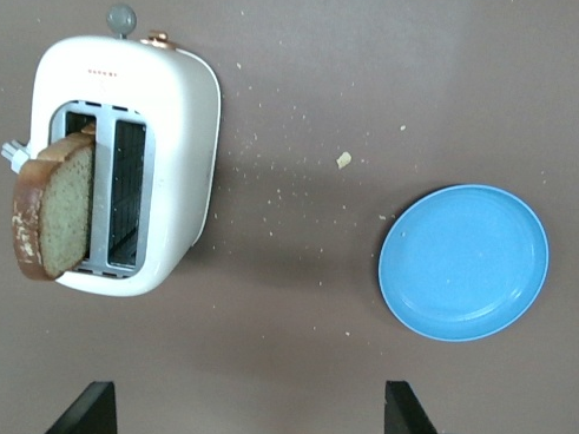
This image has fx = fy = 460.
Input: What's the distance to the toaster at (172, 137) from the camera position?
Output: 36.7 centimetres
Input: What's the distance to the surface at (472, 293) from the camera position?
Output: 56.7 centimetres
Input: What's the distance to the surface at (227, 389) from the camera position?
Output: 61.8 centimetres
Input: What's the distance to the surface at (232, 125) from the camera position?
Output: 52.0 centimetres
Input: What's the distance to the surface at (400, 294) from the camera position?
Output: 56.5 centimetres
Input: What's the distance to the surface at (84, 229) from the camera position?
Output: 39.0 centimetres
